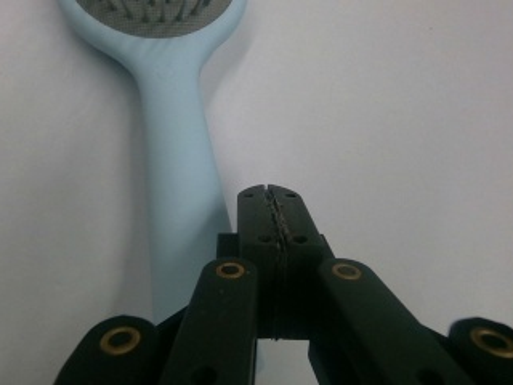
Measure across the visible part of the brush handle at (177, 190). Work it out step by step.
Real size ≈ 1.9 cm
Opposite edges: (149, 193), (219, 188)
Size in pixels = sqrt((219 - 149)^2 + (193 - 188)^2) = 70 px
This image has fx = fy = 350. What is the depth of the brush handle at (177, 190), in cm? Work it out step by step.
Depth = focal length * real size / size in pixels = 350 * 1.9 / 70 = 9.5 cm
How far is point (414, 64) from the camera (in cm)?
16.3
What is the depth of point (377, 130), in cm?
14.9
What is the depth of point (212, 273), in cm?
6.6
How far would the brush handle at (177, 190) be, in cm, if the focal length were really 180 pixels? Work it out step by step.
Depth = focal length * real size / size in pixels = 180 * 1.9 / 70 = 4.9 cm
